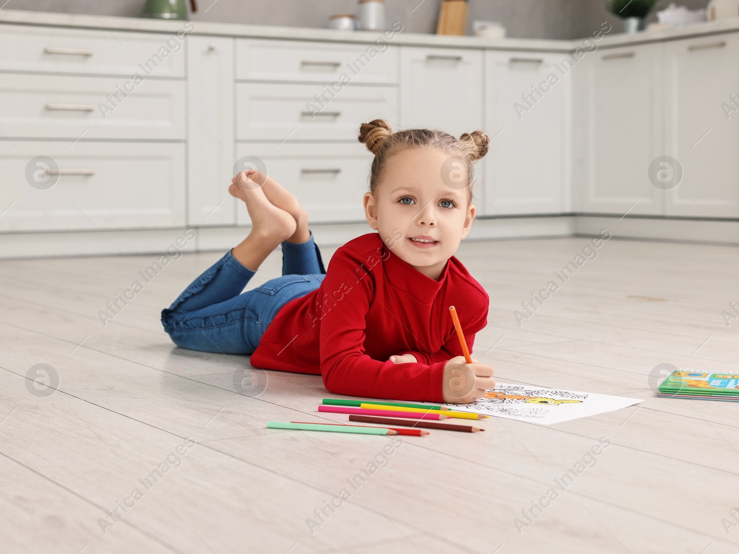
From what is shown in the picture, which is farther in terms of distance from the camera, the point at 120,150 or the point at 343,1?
the point at 343,1

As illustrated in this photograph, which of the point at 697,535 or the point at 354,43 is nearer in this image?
the point at 697,535

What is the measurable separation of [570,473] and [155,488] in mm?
381

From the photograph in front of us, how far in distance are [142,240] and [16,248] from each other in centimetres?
46

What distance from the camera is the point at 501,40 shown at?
4120 mm

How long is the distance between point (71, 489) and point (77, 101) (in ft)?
9.11

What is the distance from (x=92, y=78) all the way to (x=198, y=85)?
0.40 m

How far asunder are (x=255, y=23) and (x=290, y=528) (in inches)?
149

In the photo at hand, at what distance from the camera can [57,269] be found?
2.98 meters

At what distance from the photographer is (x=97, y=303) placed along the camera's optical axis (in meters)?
2.17

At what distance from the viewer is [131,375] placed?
1.37 metres

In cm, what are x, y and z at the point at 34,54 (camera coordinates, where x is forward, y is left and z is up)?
(327, 119, 79)

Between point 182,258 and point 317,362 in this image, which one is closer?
point 317,362

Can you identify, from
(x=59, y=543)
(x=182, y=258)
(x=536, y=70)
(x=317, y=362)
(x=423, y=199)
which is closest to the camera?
(x=59, y=543)

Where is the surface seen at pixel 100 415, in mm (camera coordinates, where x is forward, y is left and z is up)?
(1105, 323, -166)

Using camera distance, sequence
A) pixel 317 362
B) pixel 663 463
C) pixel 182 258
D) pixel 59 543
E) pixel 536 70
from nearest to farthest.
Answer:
1. pixel 59 543
2. pixel 663 463
3. pixel 317 362
4. pixel 182 258
5. pixel 536 70

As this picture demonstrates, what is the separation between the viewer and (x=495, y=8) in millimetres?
4801

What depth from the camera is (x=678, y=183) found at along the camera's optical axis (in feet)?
12.7

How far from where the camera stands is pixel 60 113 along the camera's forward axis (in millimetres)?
3326

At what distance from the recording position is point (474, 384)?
108cm

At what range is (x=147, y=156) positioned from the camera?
3508mm

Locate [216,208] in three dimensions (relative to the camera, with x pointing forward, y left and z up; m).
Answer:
(3.64, 0.60, 0.27)

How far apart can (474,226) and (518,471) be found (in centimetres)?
338
